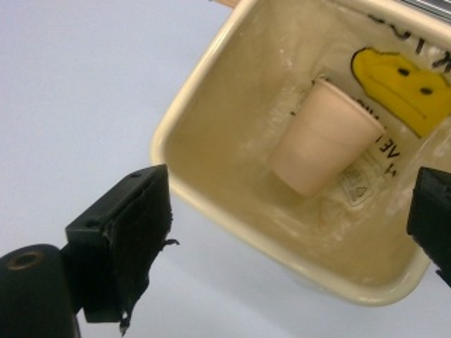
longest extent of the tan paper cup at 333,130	8.3 cm.
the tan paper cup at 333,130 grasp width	5.7 cm.
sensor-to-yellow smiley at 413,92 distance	22.0 cm.
